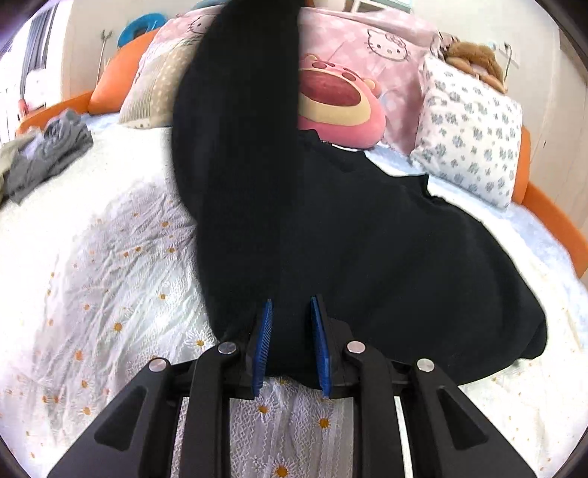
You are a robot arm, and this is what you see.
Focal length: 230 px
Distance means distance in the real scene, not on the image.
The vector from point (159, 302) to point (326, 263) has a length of 11 centimeters.
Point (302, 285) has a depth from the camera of 14 centimeters.
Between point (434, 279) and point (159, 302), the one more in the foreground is point (159, 302).
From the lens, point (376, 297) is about 14 centimeters away.
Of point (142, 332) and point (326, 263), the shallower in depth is point (142, 332).
